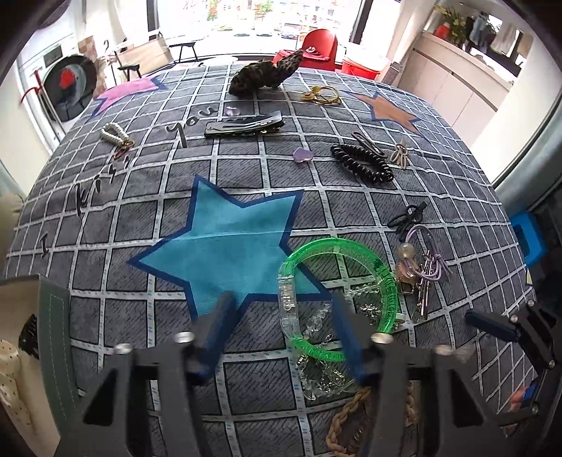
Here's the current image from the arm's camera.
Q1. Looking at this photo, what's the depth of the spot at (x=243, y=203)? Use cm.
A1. 15.7 cm

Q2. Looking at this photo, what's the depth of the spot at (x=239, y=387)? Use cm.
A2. 10.1 cm

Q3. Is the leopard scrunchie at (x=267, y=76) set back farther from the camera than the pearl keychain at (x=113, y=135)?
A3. yes

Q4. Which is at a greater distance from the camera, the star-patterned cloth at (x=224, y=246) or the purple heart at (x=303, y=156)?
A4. the purple heart

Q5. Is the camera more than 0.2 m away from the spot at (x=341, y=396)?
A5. no

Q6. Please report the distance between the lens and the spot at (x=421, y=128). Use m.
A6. 0.276 m

